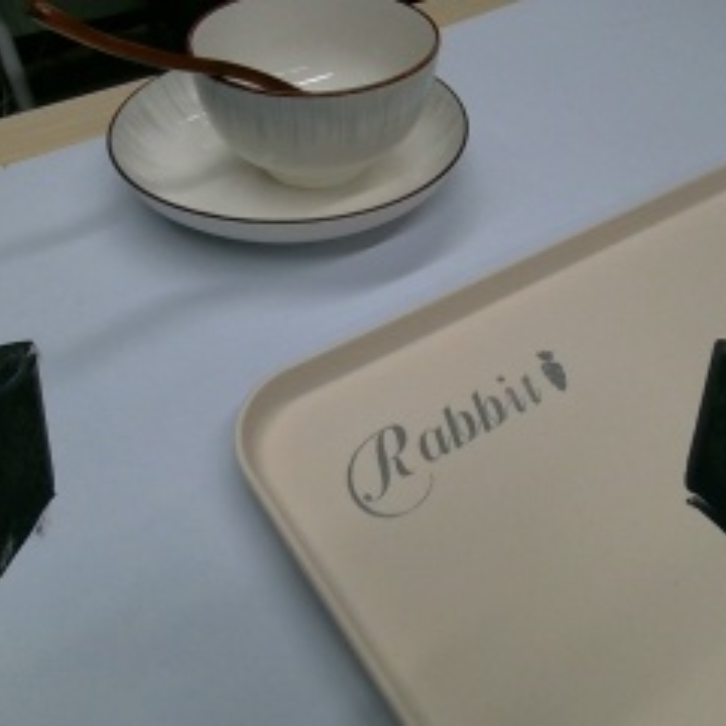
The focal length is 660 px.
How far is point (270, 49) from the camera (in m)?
0.335
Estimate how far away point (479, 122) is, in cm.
38.2
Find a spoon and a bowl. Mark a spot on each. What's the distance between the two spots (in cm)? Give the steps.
Spoon: at (137, 52), depth ≈ 24.1 cm
Bowl: at (352, 49), depth ≈ 33.7 cm
Difference across the image ≈ 9.6 cm
Depth difference = 33.7 − 24.1 = 9.6 cm
Straight-line distance = √(difference across the image² + depth difference²) = √(9.6² + 9.6²) = 13.6 cm
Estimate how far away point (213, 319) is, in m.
0.280
